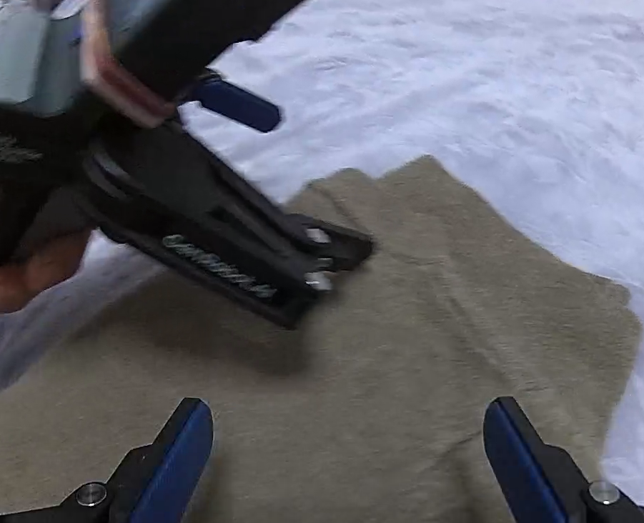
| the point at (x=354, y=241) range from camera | 18 centimeters. |
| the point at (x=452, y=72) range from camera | 35 centimeters. |
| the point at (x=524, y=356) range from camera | 17 centimeters. |
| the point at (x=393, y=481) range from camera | 14 centimeters. |
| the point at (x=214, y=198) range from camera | 13 centimeters. |
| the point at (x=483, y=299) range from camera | 19 centimeters. |
